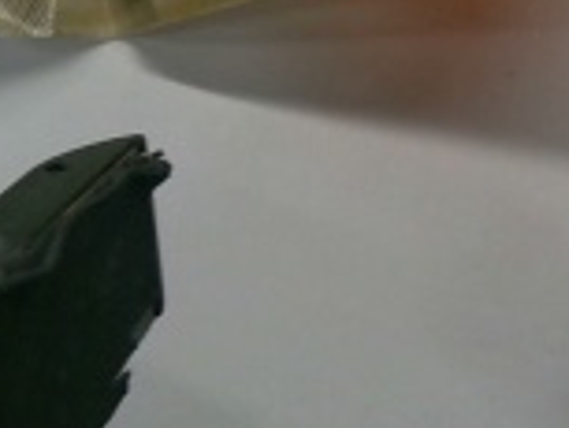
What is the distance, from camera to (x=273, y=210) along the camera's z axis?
0.521 ft

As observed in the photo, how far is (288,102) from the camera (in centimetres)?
16.8

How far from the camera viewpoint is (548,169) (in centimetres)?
14.8

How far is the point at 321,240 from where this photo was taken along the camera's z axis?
15.4cm

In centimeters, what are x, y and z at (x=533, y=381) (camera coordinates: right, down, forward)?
(4.2, 2.8, 13.4)

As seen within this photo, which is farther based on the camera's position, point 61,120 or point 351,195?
point 61,120

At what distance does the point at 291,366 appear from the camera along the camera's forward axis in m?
0.146

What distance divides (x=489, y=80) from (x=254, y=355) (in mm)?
70

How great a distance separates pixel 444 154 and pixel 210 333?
0.177ft

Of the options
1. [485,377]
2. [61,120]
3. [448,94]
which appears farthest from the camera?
[61,120]

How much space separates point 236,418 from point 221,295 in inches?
0.87

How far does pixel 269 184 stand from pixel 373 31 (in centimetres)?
4.0

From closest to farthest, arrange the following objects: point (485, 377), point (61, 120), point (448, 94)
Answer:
point (485, 377) < point (448, 94) < point (61, 120)

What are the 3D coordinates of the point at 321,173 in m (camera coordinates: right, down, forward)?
(0.008, -0.008, 0.160)

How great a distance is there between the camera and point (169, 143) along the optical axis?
0.171m

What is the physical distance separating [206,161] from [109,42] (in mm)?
40

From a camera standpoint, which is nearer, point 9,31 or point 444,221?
point 444,221

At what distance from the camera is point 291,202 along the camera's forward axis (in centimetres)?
15.8

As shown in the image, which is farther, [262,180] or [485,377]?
[262,180]

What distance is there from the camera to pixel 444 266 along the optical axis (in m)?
0.146

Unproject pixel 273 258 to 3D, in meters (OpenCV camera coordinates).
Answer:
(-0.001, 0.008, 0.155)

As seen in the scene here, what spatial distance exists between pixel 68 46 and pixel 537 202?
109 mm

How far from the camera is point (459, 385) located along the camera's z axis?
0.450ft
